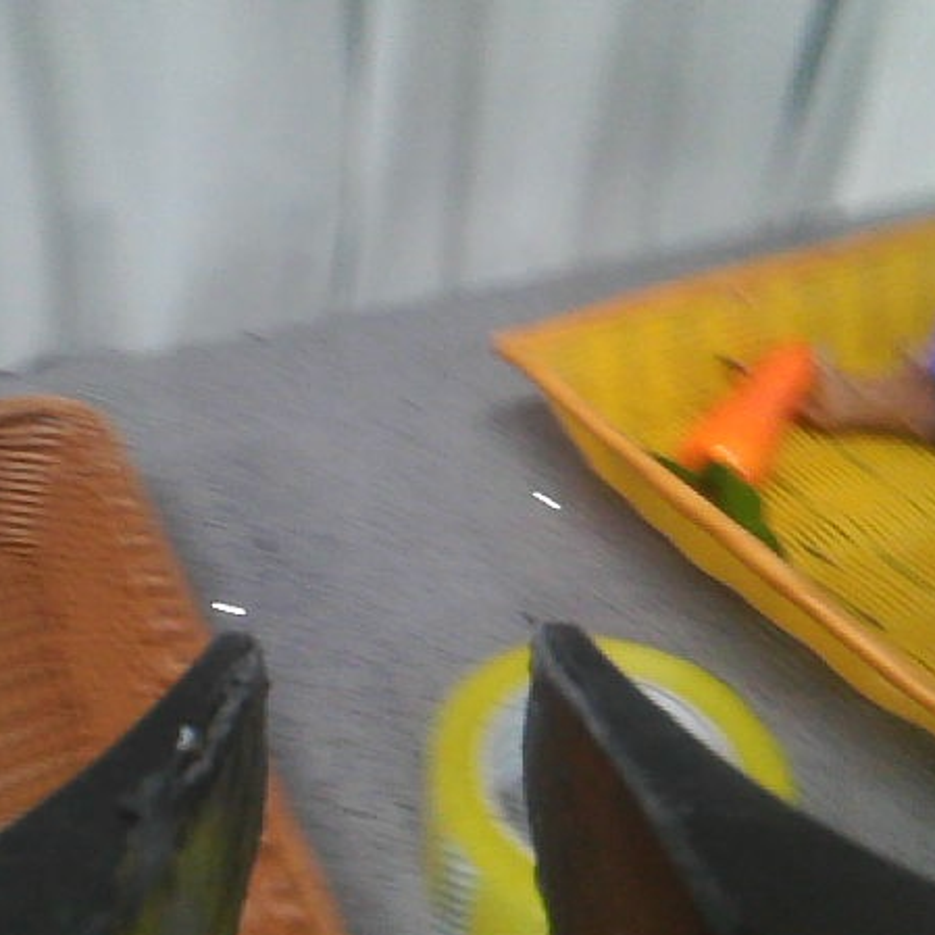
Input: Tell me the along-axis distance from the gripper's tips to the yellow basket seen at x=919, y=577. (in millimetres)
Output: 305 millimetres.
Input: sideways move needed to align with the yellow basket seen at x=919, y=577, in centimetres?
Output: 23.3 centimetres right.
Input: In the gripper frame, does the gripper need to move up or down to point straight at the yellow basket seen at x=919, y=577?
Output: Down.
